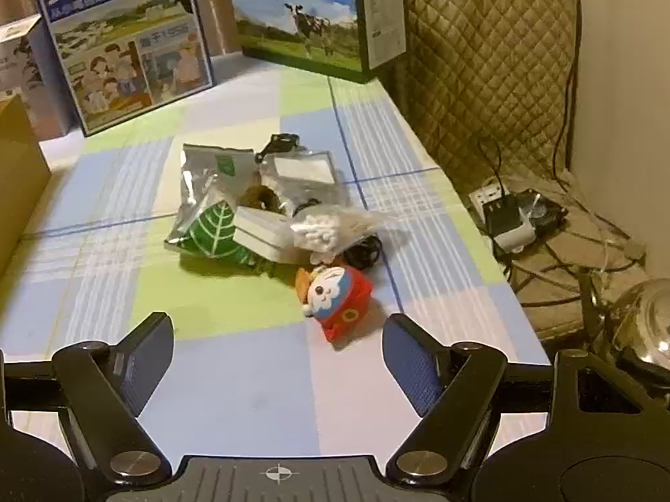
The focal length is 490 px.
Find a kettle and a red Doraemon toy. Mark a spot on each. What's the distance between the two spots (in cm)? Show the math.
Kettle: pixel (669, 332), depth ≈ 42.6 cm
Red Doraemon toy: pixel (335, 294), depth ≈ 32.7 cm
Difference in the image plane ≈ 43.2 cm
Depth difference = 42.6 − 32.7 = 9.9 cm
Straight-line distance = √(difference in the image plane² + depth difference²) = √(43.2² + 9.9²) = 44.3 cm
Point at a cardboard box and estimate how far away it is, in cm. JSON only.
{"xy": [320, 2], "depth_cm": 64.1}
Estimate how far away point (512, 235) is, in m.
0.75
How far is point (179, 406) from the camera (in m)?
0.32
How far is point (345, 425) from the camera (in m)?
0.29
